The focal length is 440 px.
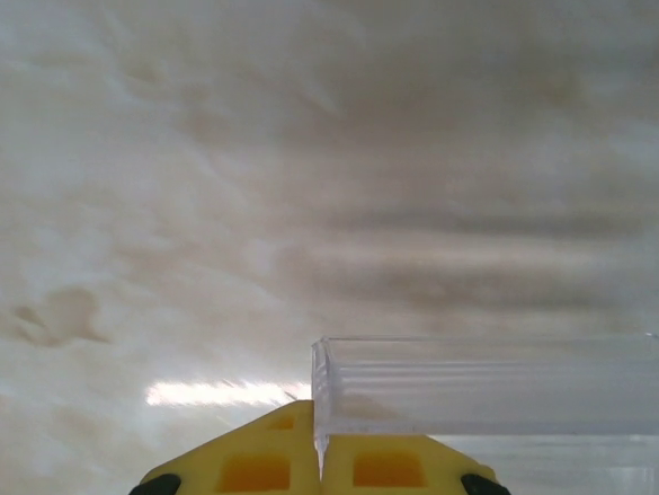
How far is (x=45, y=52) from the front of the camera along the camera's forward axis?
0.166 meters

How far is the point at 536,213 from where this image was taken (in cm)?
16.9

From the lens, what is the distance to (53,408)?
198 mm

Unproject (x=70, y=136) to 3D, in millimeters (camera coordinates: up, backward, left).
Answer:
(44, -172, 102)

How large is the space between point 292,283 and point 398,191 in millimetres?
56

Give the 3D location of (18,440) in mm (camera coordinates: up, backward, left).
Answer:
(-91, -203, 147)

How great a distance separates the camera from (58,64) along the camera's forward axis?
16.7 centimetres

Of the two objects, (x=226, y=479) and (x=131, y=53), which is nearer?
(x=226, y=479)

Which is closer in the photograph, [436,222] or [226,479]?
[226,479]

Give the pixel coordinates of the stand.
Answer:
(489, 388)

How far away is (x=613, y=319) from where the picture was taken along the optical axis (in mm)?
176

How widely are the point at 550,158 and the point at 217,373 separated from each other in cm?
15.9

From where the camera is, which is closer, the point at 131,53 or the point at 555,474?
the point at 131,53

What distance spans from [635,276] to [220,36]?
0.597 feet

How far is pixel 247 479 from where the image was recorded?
0.070 m

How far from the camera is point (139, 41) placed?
16.4 cm

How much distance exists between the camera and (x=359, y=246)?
175 mm
